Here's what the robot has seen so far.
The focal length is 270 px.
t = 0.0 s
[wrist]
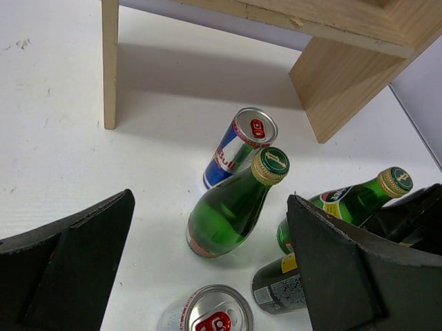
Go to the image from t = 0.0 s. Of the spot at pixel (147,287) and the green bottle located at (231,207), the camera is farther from the spot at pixel (147,287).
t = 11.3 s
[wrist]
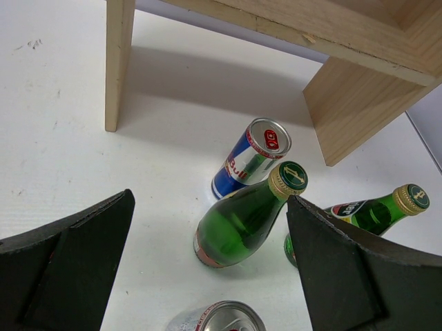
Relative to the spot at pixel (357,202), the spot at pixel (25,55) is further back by 3.8 in.
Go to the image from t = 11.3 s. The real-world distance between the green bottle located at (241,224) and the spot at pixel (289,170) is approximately 2.8 in.
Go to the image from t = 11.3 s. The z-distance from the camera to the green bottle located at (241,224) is 9.6 in.
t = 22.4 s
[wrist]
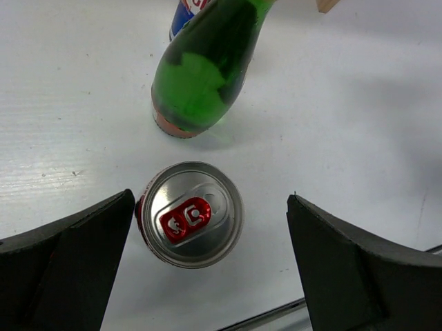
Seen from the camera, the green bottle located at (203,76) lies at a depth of 6.9 in.
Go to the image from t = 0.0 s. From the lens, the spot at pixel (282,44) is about 26.7 in away.
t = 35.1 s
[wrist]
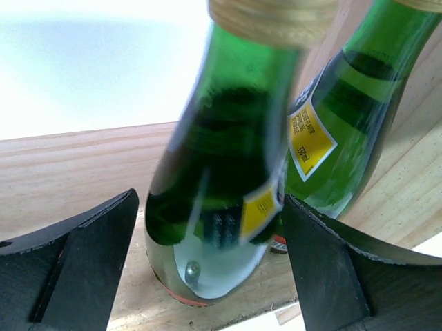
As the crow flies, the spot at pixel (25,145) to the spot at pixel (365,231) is 11.4 in.
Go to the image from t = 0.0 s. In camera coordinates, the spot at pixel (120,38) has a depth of 19.3 in.
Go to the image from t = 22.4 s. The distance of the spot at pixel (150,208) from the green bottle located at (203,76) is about 3.7 in.
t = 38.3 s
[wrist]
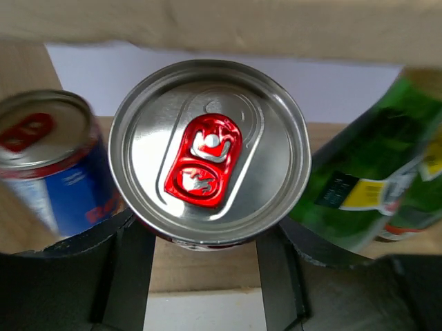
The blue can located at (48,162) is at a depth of 4.6 in.
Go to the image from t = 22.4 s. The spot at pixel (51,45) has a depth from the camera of 9.7 in.
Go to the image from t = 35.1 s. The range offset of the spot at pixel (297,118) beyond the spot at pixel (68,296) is 2.0 in.
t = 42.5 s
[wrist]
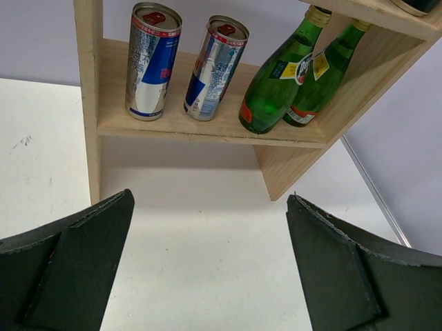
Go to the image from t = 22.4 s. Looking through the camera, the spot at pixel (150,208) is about 5.0 in away.
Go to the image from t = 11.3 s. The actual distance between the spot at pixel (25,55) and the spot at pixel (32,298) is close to 17.6 in.
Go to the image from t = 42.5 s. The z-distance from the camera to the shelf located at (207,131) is 15.5 in.
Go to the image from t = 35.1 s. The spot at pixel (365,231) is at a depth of 7.9 in.
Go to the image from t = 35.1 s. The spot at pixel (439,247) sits 6.1 in from the camera.
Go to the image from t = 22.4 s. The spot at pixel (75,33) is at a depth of 10.1 in.
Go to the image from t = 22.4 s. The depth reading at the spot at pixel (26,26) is 9.5 in.
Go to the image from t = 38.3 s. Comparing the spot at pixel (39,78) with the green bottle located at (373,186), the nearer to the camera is the green bottle located at (373,186).
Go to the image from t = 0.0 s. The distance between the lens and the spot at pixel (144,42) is 20.0 in.
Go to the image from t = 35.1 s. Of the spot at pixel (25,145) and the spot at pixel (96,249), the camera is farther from the spot at pixel (25,145).
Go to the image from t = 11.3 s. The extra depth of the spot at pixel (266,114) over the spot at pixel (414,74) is 7.6 in.
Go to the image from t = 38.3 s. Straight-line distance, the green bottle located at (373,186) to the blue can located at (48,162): 6.1 in.
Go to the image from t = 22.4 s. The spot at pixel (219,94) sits 7.4 in from the camera.
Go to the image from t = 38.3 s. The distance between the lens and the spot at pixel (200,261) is 8.8 in.
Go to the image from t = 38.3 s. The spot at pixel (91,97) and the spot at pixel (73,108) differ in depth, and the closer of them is the spot at pixel (73,108).
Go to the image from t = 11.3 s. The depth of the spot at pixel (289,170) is 8.0 in.
